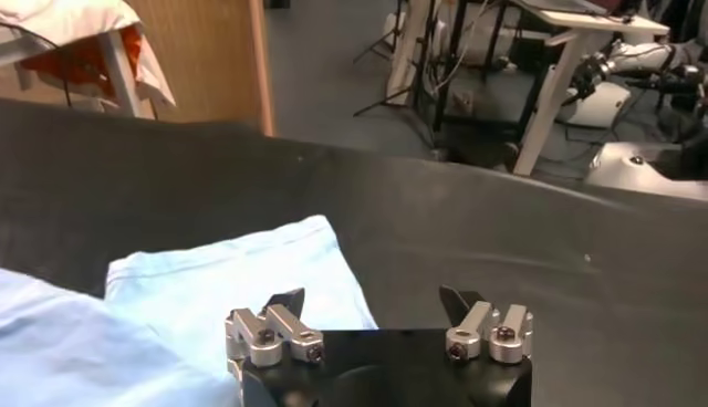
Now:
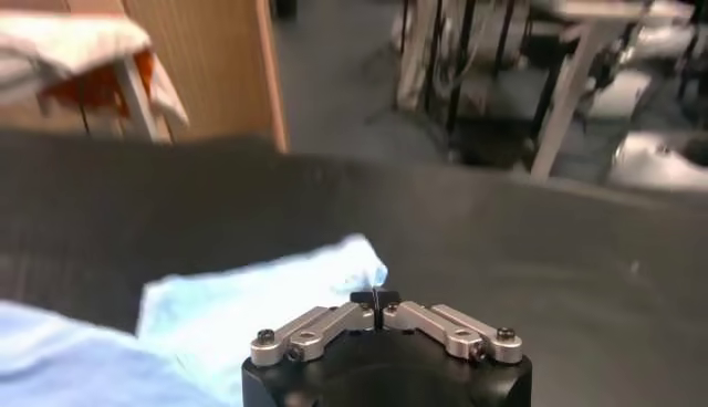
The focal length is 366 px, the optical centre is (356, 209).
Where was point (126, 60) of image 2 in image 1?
[113, 38]
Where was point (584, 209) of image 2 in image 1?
[549, 204]
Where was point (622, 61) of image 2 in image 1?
[603, 70]
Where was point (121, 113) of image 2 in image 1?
[105, 91]
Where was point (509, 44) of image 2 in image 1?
[499, 46]
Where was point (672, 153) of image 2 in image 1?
[645, 162]
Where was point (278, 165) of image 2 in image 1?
[259, 147]
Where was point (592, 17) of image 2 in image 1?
[576, 24]
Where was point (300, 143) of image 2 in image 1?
[287, 131]
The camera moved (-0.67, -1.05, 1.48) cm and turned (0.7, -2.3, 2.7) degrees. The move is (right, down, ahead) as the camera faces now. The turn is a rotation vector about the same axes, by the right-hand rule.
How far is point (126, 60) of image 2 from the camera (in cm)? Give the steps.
In image 1: (113, 38)
Lens distortion: small
Corrected for the turn = (113, 38) rotated by (-0.7, 2.3, -2.7) degrees = (127, 59)
Disparity in x = 127 - 126 = 1 px, too small to triangulate
Depth ≈ 94.9 cm
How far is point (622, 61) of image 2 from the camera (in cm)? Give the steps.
In image 1: (603, 70)
Lens distortion: small
Corrected for the turn = (603, 70) rotated by (-0.7, 2.3, -2.7) degrees = (617, 59)
Disparity in x = 617 - 622 = -5 px, too small to triangulate
Depth ≈ 140.7 cm
